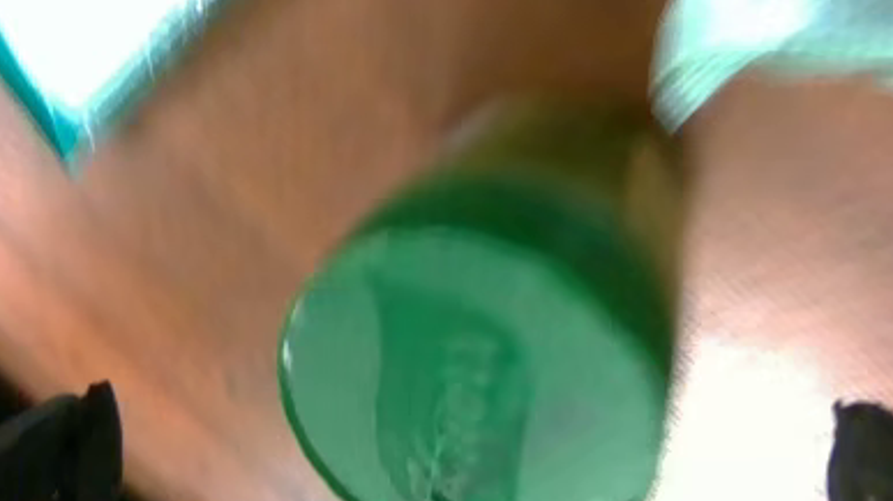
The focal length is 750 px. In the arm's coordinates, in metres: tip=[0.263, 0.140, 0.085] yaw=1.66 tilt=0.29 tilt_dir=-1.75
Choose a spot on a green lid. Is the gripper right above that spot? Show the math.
Green lid: pixel (478, 363)
Spot straight below the gripper: (492, 352)
Gap right in the image ≈ -0.002 m
Gap up in the image ≈ -0.003 m
Image right, in the arm's axes = (cos(yaw), sin(yaw)) = (cos(1.66), sin(1.66)) = (-0.089, 0.996)
Image up, in the arm's axes = (-sin(yaw), cos(yaw)) = (-0.996, -0.089)
Move = gap right × image right + gap up × image up = -0.002 × (-0.089, 0.996) + (-0.003) × (-0.996, -0.089) = (0.003, -0.002) m
New position = tip + move = (0.263, 0.140) + (0.003, -0.002) = (0.266, 0.138) m
Length of the move = √(0.003² + (-0.002)²) = 0.004 m
Lined up (within 0.02 m)? 0.004 < 0.02, so yes
